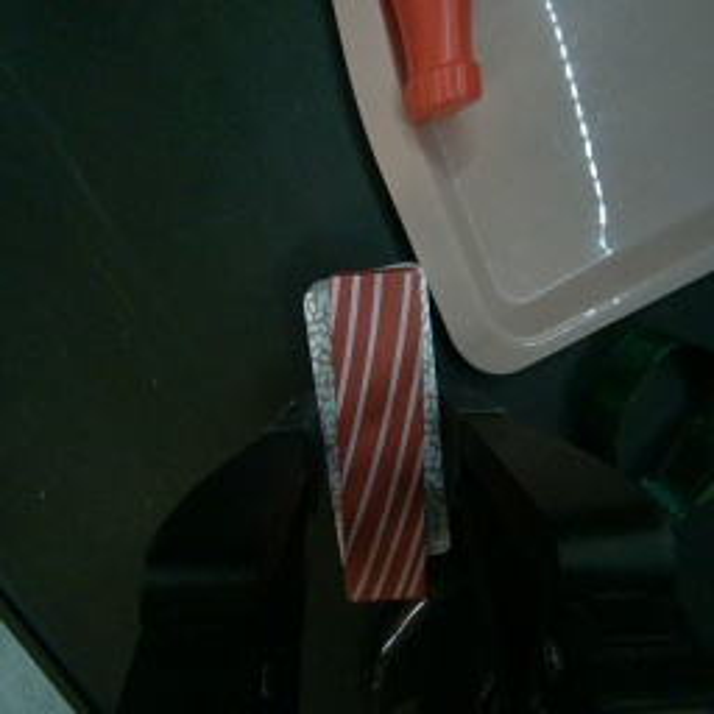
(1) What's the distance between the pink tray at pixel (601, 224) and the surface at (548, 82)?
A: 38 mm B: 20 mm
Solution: A
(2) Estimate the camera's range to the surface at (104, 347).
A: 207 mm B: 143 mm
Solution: B
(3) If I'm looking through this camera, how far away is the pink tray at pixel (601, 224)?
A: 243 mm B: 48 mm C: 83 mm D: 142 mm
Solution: D
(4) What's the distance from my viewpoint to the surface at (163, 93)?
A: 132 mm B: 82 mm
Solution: A
